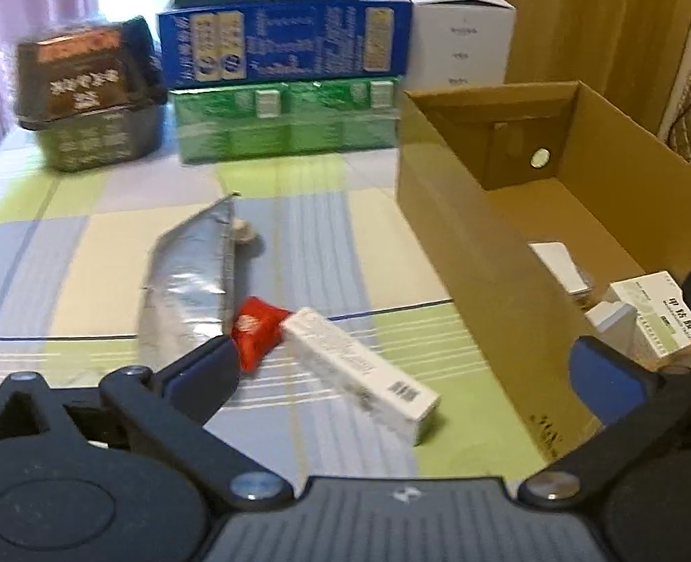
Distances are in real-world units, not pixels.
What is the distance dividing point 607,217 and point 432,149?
236mm

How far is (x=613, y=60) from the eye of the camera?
793 mm

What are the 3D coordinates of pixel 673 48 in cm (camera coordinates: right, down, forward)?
(66.0, -46.0, 79.1)

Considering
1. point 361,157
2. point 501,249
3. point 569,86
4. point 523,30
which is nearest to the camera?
point 501,249

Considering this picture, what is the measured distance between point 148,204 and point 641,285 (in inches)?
20.03

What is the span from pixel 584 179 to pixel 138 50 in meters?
0.53

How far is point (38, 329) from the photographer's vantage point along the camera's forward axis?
0.40 m

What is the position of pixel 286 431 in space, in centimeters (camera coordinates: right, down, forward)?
(-4.3, 10.7, 35.0)

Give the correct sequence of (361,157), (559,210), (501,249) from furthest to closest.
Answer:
(361,157) → (559,210) → (501,249)

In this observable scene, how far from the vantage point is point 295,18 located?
481mm

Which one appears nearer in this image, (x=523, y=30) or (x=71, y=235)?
(x=71, y=235)

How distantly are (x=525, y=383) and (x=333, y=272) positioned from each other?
0.20 metres

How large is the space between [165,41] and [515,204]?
424 mm

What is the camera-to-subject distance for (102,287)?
1.446 ft

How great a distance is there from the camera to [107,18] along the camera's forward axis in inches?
19.27

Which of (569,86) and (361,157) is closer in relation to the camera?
(569,86)

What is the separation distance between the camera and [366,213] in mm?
523

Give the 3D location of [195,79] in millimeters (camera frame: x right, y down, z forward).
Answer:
(-171, -216, 512)

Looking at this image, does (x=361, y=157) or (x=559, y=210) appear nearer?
(x=559, y=210)

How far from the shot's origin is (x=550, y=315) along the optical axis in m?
0.28

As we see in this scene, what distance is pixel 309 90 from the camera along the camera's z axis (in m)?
0.54

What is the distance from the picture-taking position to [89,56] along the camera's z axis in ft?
1.54

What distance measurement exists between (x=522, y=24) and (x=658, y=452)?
2.692 ft
